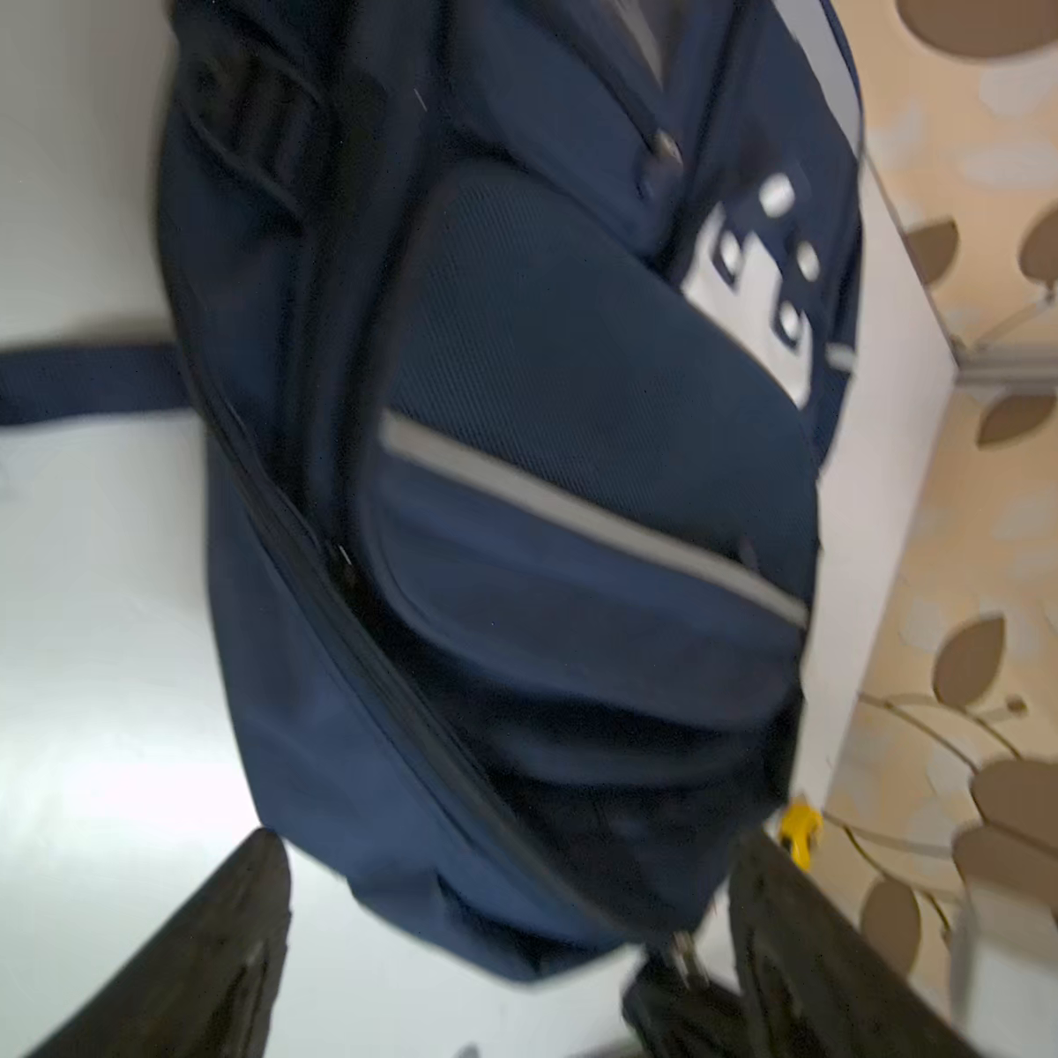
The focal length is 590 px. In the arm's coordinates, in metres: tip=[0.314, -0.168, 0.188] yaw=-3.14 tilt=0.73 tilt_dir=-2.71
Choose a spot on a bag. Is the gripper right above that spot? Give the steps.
Bag: pixel (510, 218)
Spot straight below the gripper: (215, 597)
Gap right in the image ≈ 0.080 m
Gap up in the image ≈ 0.126 m
Image right, in the arm's axes = (cos(yaw), sin(yaw)) = (cos(-3.14), sin(-3.14)) = (-1.000, -0.002)
Image up, in the arm's axes = (-sin(yaw), cos(yaw)) = (0.002, -1.000)
Move = gap right × image right + gap up × image up = 0.080 × (-1.000, -0.002) + 0.126 × (0.002, -1.000) = (-0.080, -0.126) m
Goal = tip + move = (0.314, -0.168) + (-0.080, -0.126) = (0.234, -0.294) m
Length of the move = √((-0.080)² + (-0.126)²) = 0.149 m
Lined up (within 0.02 m)? 0.149 ≥ 0.02, so no
